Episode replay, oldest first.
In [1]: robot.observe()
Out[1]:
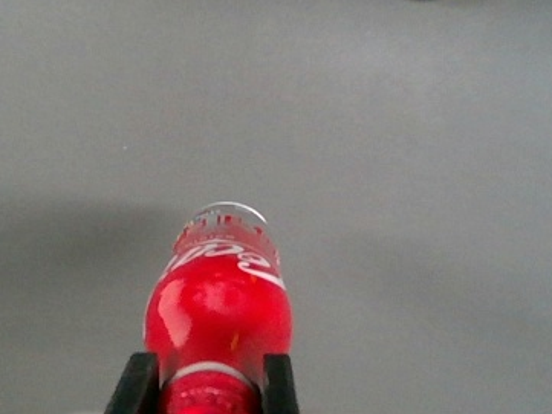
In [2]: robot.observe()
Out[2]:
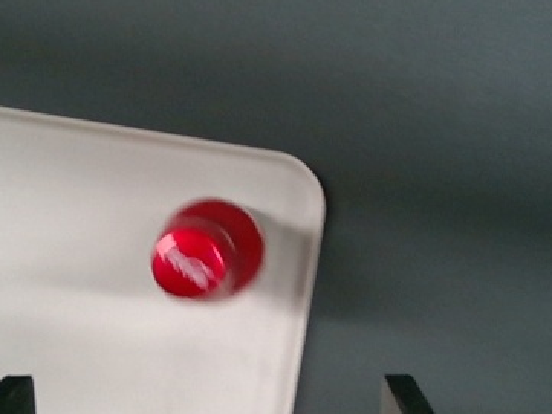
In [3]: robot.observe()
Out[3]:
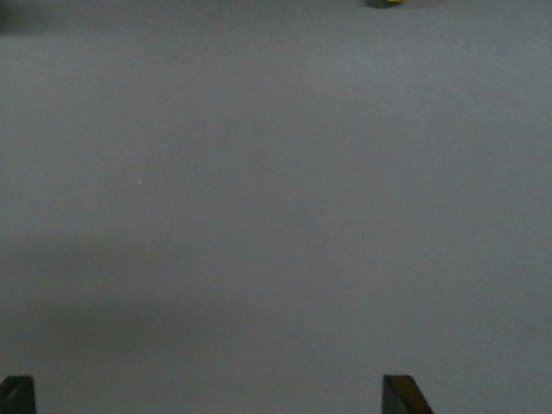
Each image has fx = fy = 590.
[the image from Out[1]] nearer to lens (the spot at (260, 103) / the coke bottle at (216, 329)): coke bottle at (216, 329)
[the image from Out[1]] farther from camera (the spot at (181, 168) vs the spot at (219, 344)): spot at (181, 168)
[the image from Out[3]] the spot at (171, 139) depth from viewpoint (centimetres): 52.1
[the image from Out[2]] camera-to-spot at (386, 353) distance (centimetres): 39.4
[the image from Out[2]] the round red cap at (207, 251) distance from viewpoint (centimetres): 28.2
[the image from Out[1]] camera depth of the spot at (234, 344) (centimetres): 16.5
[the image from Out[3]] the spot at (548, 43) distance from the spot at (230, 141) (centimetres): 29.2
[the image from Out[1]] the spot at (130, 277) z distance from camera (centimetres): 49.8
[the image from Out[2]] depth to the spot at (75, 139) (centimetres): 38.9
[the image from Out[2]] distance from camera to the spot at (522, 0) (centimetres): 40.2
